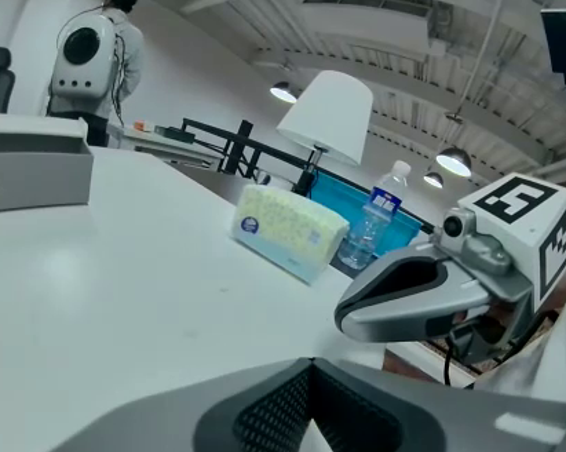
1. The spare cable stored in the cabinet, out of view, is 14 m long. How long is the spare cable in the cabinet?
The spare cable is 14 m long.
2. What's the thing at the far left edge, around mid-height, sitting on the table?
It's a grey open box or tray.
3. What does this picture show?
It shows a tilted, close-up view across a white table in a workspace, with a few household items and a robotic gripper in view.
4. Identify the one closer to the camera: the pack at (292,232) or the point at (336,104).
the pack at (292,232)
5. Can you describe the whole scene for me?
A white tabletop fills much of the view, with a soft plastic-wrapped pack, a clear bottle, a white-shaded lamp and a grey open box on or around it. A grey and white gripper with a black-and-white square marker is at the right, and someone wearing a white device on their back is at the upper left. Lamps hang from a white ceiling with exposed beams.
